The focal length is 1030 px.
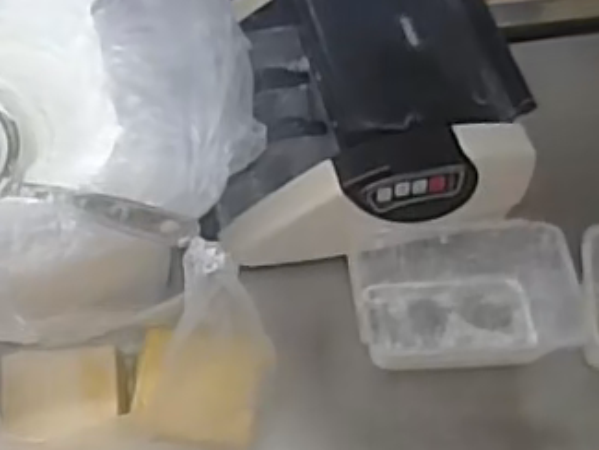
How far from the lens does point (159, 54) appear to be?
664mm

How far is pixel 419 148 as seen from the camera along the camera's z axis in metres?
0.748

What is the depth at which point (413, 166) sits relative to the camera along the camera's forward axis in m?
0.748

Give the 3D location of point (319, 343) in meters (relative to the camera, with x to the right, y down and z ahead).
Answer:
(0.015, 0.089, 0.768)

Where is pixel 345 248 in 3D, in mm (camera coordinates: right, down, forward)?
(33, 17, 762)

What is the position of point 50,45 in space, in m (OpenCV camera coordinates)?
(-0.171, -0.123, 0.698)

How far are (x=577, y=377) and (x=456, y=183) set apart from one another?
17.5cm

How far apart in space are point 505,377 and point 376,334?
0.332 ft

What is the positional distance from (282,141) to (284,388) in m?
0.188

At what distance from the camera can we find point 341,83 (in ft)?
2.511

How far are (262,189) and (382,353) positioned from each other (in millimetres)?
155

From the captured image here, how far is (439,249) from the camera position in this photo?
803 mm

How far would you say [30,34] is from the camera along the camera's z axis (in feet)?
2.305

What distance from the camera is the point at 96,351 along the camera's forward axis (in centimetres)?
72.2

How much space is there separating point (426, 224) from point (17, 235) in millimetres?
324

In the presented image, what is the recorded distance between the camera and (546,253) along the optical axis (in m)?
0.796

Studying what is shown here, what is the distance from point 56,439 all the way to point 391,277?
0.941 ft

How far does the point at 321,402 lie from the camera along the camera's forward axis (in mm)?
751
